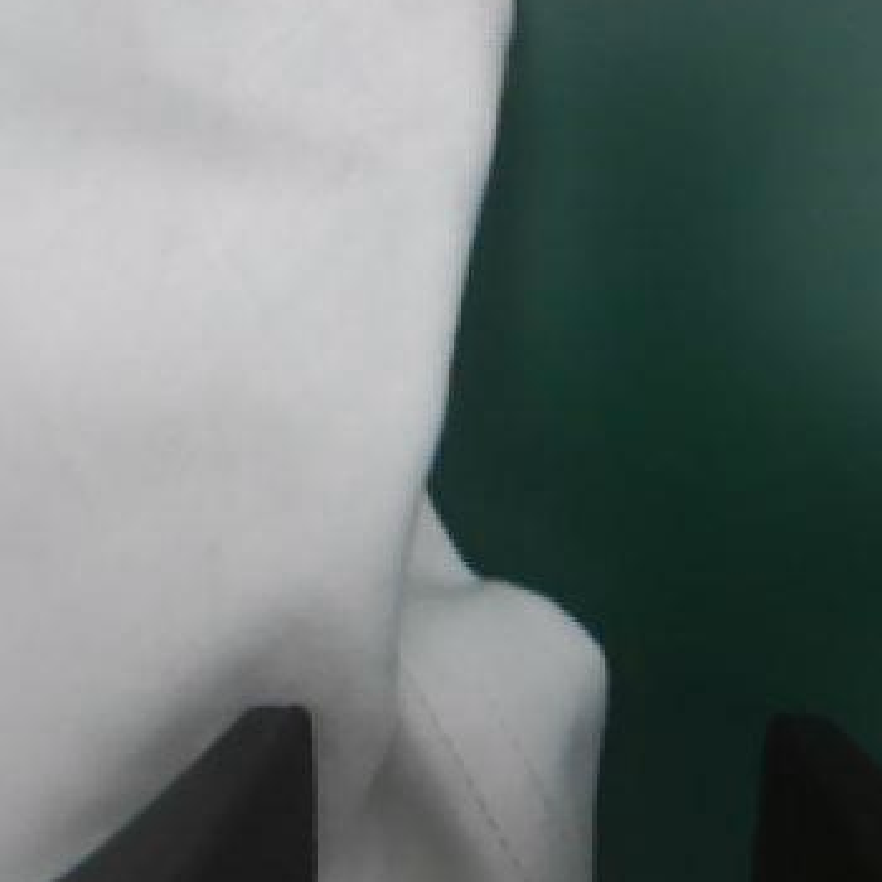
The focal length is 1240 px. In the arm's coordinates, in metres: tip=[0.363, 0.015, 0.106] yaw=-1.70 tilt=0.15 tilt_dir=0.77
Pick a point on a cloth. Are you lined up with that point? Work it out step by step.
Cloth: at (97, 210)
Spot straight below the gripper: (546, 746)
Error right in the picture ≈ -0.046 m
Error up in the picture ≈ 0.054 m
Picture right, in the arm's axes = (cos(yaw), sin(yaw)) = (cos(-1.70), sin(-1.70)) = (-0.129, -0.992)
Picture up, in the arm's axes = (-sin(yaw), cos(yaw)) = (0.992, -0.129)
Move = error right × picture right + error up × picture up = -0.046 × (-0.129, -0.992) + 0.054 × (0.992, -0.129) = (0.060, 0.039) m
Target = tip + move = (0.363, 0.015) + (0.060, 0.039) = (0.423, 0.054) m
Distance to move = √(0.060² + 0.039²) = 0.072 m
Lined up (within 0.02 m)? 0.072 ≥ 0.02, so no
